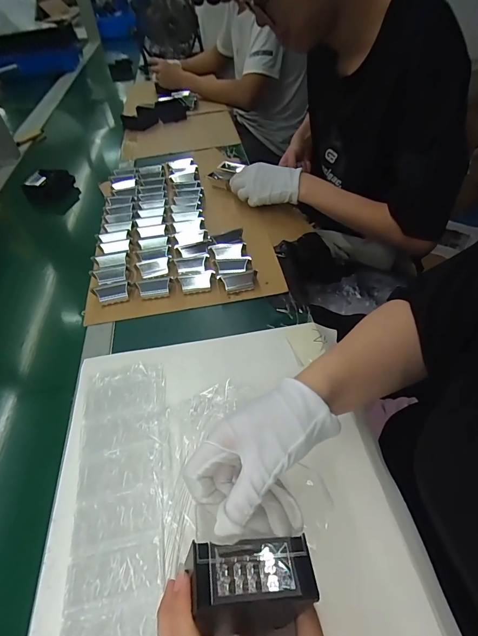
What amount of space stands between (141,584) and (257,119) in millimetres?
1761

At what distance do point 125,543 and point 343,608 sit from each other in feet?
0.657

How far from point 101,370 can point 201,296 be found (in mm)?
197

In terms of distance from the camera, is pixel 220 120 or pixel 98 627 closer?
pixel 98 627

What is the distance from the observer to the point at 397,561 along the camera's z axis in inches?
12.47

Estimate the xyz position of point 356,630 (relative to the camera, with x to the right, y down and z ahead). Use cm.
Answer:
(9.7, 25.7, 28.5)

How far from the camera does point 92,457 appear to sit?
38.9 centimetres

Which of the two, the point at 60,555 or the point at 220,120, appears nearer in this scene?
the point at 60,555

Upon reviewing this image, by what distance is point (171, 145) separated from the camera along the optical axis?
1395 mm

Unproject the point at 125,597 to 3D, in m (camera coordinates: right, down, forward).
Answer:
(-0.098, 0.241, 0.299)

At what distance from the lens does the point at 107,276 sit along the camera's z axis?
0.612m

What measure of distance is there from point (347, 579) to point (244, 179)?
684 millimetres

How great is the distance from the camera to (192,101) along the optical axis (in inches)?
53.15

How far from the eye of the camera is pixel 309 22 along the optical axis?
2.238 ft

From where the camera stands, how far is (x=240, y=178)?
29.48 inches

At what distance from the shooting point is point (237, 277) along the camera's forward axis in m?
0.574

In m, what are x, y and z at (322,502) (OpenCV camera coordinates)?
(0.084, 0.187, 0.351)

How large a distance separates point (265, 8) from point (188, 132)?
0.769 m

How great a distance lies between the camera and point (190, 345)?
0.507 meters

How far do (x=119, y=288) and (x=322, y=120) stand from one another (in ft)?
2.359

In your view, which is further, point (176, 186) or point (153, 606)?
point (176, 186)

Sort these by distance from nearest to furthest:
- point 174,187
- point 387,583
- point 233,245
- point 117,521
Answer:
point 387,583
point 117,521
point 233,245
point 174,187

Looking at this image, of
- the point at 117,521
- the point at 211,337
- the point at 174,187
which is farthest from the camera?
the point at 174,187
